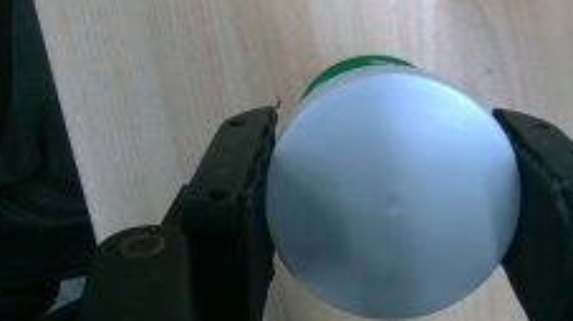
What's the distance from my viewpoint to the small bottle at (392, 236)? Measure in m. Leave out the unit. 0.085
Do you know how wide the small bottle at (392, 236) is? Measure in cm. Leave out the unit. 4.0
